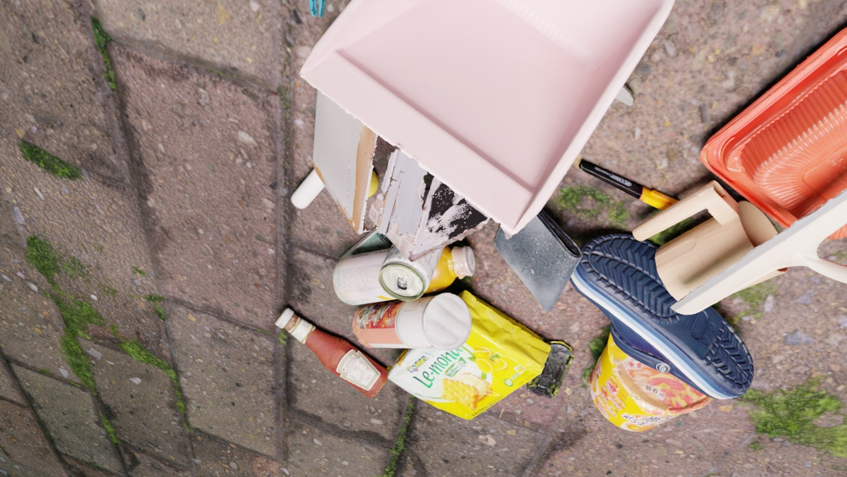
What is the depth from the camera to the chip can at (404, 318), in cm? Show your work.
Opposite edges: (352, 321), (471, 321)
Actual span across the line of sight ≈ 16.4 cm
Span in pixels = 471 - 352 = 119 px
Focal length ≈ 610 px
Depth = focal length * actual span / span in pixels = 610 * 16.4 / 119 = 84.1 cm
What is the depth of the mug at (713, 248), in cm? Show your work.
Opposite edges: (659, 276), (760, 209)
Actual span across the line of sight ≈ 13.0 cm
Span in pixels = sqrt((760 - 659)^2 + (276 - 209)^2) = 121 px
Depth = focal length * actual span / span in pixels = 610 * 13.0 / 121 = 65.5 cm
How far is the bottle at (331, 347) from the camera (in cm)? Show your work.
Opposite edges: (280, 315), (383, 386)
Actual span across the line of sight ≈ 20.8 cm
Span in pixels = sqrt((383 - 280)^2 + (386 - 315)^2) = 125 px
Depth = focal length * actual span / span in pixels = 610 * 20.8 / 125 = 101.5 cm
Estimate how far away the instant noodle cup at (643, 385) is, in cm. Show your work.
Opposite edges: (608, 336), (711, 400)
Actual span across the line of sight ≈ 15.5 cm
Span in pixels = sqrt((711 - 608)^2 + (400 - 336)^2) = 121 px
Depth = focal length * actual span / span in pixels = 610 * 15.5 / 121 = 78.1 cm
